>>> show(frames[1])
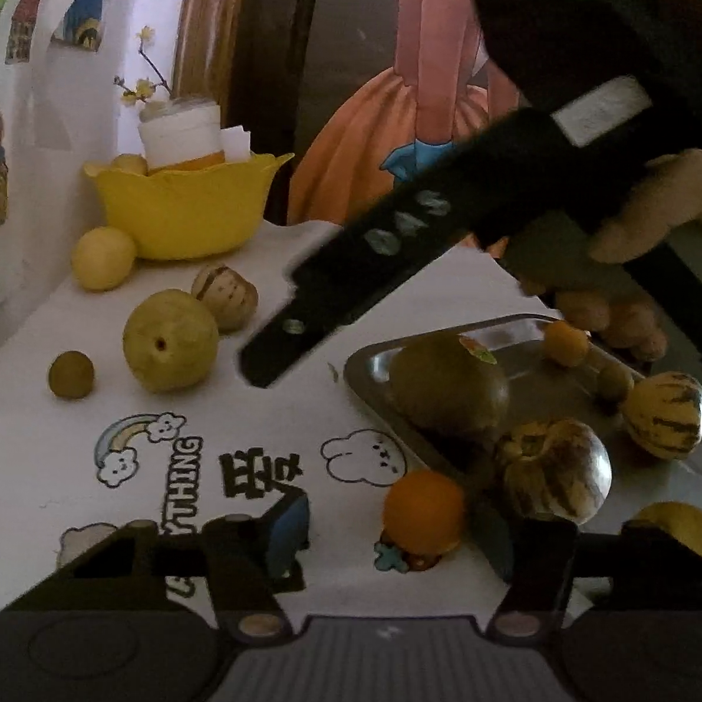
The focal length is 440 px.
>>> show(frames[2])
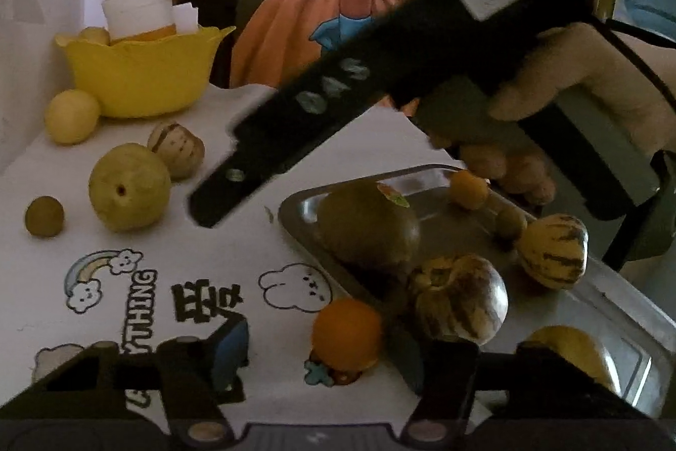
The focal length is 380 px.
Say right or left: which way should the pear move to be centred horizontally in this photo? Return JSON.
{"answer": "right"}

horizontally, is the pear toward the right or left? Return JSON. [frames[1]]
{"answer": "left"}

